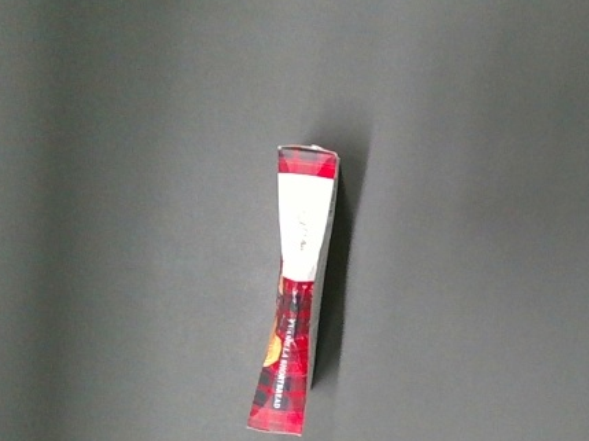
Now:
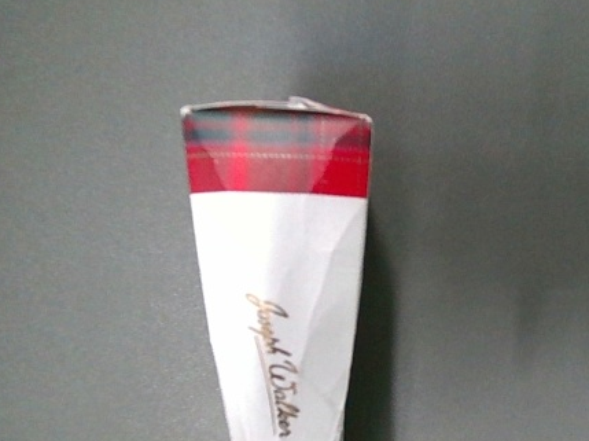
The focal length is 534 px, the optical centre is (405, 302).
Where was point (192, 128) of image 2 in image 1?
[281, 153]
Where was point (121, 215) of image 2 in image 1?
[229, 178]
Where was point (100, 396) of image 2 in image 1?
[210, 262]
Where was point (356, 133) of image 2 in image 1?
[330, 159]
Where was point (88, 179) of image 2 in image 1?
[216, 160]
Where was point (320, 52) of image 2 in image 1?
[326, 112]
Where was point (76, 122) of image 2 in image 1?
[214, 134]
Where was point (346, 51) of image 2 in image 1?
[338, 112]
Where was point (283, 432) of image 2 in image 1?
[300, 249]
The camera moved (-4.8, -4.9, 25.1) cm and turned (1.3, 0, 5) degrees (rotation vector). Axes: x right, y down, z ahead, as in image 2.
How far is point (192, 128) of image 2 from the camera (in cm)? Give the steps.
Same point in image 1: (281, 153)
Lens distortion: small
With the camera's turn undone = (281, 153) rotated by (-1.3, 0, -5) degrees = (270, 177)
Parallax in x = 270 − 192 = 78 px
Pixels from centre = 270 − 405 = -135 px
Depth = (focal length × move right − pixels from centre × move ahead) / parallax = (534 × (-4.8) − (-135) × 25.1) / 78 = (-2563.2 − (-3388.5)) / 78 = 825.3 / 78 = 10.6 cm
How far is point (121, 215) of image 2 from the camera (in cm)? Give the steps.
Same point in image 1: (229, 178)
Lens distortion: small
With the camera's turn undone = (229, 178) rotated by (-1.3, 0, -5) degrees = (220, 206)
Parallax in x = 220 − 121 = 99 px
Pixels from centre = 220 − 405 = -185 px
Depth = (focal length × move right − pixels from centre × move ahead) / parallax = (534 × (-4.8) − (-185) × 25.1) / 99 = (-2563.2 − (-4643.5)) / 99 = 2080.3 / 99 = 21.0 cm
